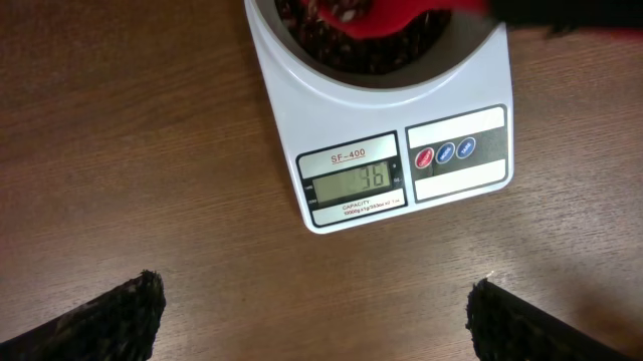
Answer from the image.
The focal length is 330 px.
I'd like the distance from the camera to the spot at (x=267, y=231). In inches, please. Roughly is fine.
10 inches
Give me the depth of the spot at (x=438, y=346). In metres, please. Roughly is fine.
0.28 metres
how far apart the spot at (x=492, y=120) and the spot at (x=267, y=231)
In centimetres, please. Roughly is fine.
18 centimetres
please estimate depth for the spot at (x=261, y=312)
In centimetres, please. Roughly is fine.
26 centimetres
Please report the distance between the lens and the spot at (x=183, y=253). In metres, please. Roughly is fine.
0.25 metres
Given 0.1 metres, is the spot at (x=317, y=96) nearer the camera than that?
no
